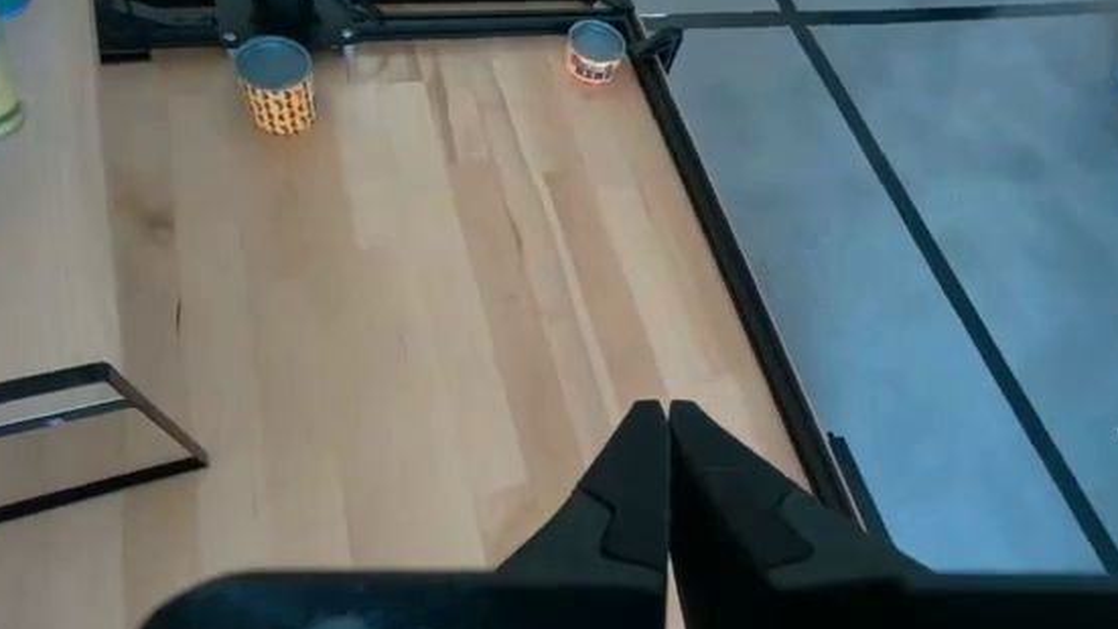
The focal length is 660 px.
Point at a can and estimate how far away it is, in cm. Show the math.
Pixel: (272, 59)
Endpoints: (245, 94), (311, 74)
Size in the image = √((311 - 245)² + (94 - 74)²) = 69 px
Real size ≈ 6.0 cm
Distance from the camera = focal length × real size / size in the image = 660 × 6.0 / 69 = 57.4 cm
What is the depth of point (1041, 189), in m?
2.208
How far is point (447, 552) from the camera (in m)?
0.492
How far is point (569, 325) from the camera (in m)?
0.600
